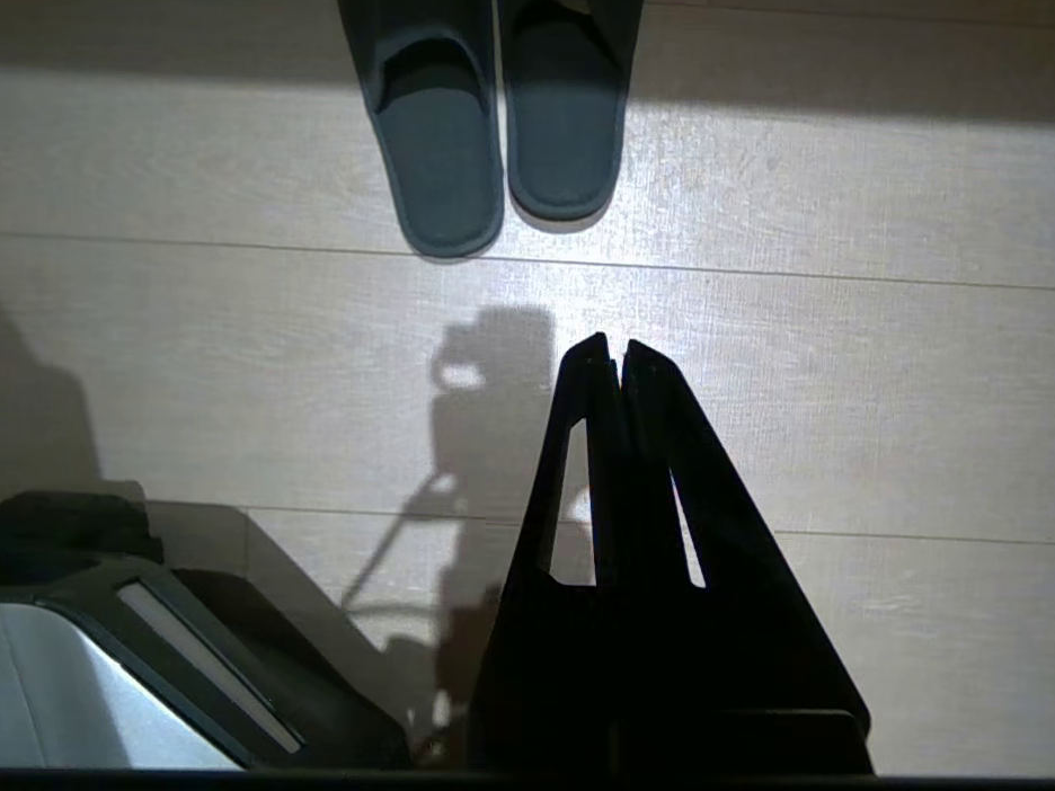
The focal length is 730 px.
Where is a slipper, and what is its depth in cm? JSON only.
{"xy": [415, 20], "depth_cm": 46.5}
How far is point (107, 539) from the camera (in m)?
0.48
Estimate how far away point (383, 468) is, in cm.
54.9
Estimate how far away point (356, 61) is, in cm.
53.1
